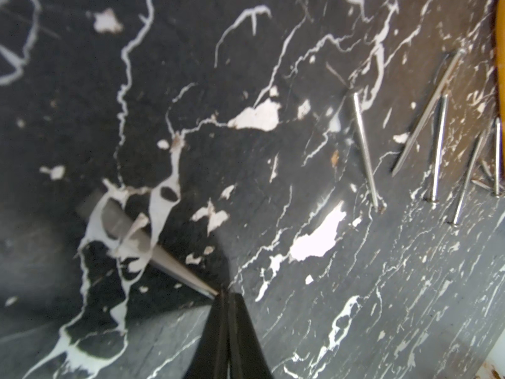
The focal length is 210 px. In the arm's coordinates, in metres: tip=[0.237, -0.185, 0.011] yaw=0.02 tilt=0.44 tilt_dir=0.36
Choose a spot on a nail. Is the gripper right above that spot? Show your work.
Nail: at (460, 51)
Spot straight below the gripper: (227, 301)
Gap right in the picture ≈ 0.139 m
Gap up in the picture ≈ 0.104 m
Picture right, in the arm's axes = (cos(yaw), sin(yaw)) = (cos(0.02), sin(0.02)) = (1.000, 0.020)
Picture up, in the arm's axes = (-sin(yaw), cos(yaw)) = (-0.020, 1.000)
Move = gap right × picture right + gap up × picture up = 0.139 × (1.000, 0.020) + 0.104 × (-0.020, 1.000) = (0.137, 0.107) m
Target = tip + move = (0.237, -0.185) + (0.137, 0.107) = (0.374, -0.078) m
Distance to move = √(0.137² + 0.107²) = 0.174 m
Lined up (within 0.02 m)? 0.174 ≥ 0.02, so no
